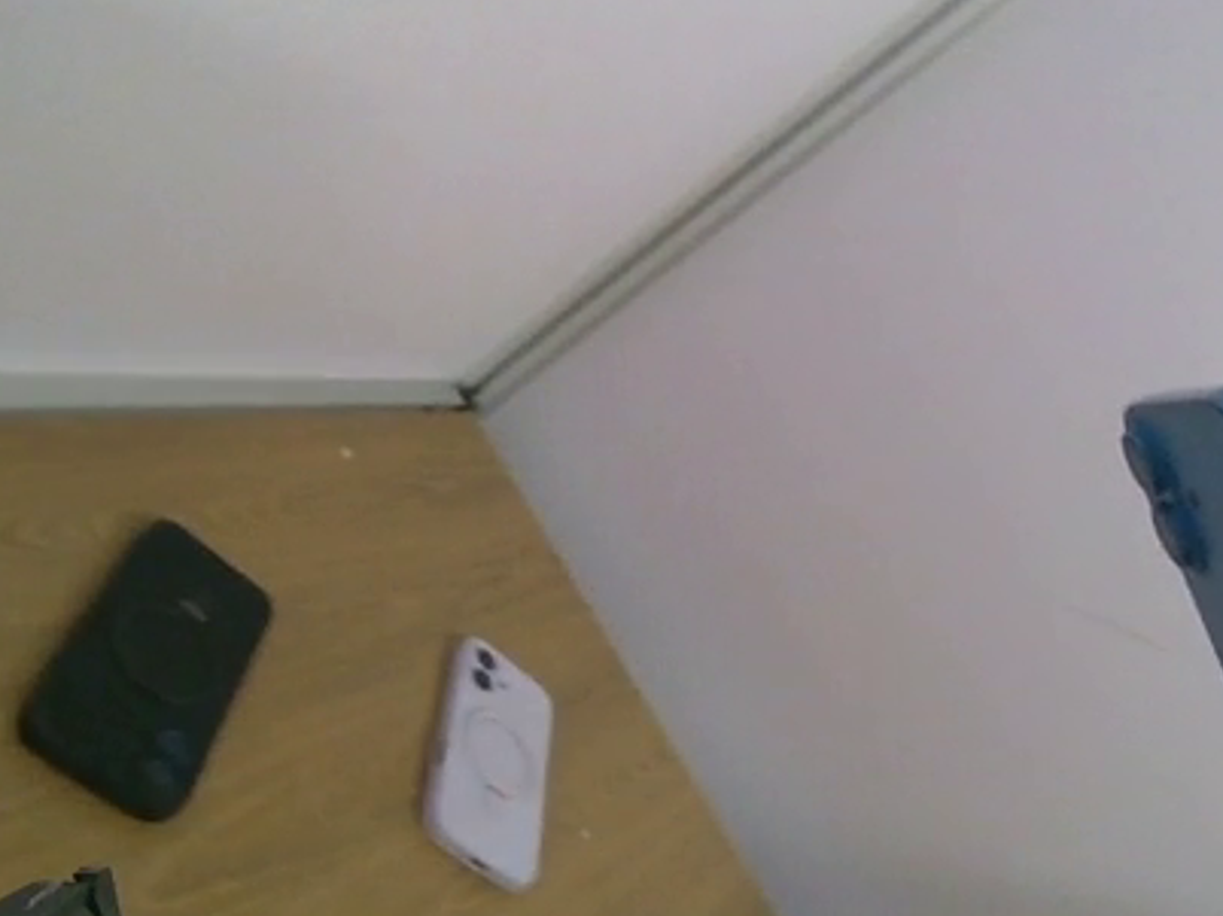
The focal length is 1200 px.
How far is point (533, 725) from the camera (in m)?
0.728
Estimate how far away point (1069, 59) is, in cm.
78.9
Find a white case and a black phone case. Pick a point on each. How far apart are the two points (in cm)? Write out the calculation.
White case: pixel (494, 731), depth: about 69.4 cm
Black phone case: pixel (129, 701), depth: about 50.0 cm
Gap in the image plane: about 13.5 cm
Depth gap = 69.4 - 50.0 = 19.4 cm
Distance = sqrt(gap in the image plane^2 + depth gap^2) = sqrt(13.5^2 + 19.4^2) = 23.6 cm
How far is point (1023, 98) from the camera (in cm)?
80.2
